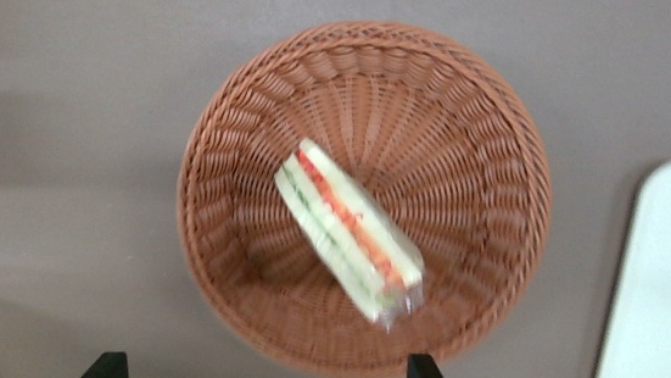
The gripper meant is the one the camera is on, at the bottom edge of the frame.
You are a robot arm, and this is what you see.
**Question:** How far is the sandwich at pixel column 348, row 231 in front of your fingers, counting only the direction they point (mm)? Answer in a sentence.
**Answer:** The fingertips would draw even with the sandwich at pixel column 348, row 231 after a forward move of 176 mm.

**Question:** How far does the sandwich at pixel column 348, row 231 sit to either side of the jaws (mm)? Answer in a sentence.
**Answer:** Laterally, the sandwich at pixel column 348, row 231 lies away from the gripper tips by 43 mm right.

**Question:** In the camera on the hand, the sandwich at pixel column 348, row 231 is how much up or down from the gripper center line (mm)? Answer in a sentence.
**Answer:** The gripper's vertical error to the sandwich at pixel column 348, row 231, expressed in its own frame, is 8 mm up.

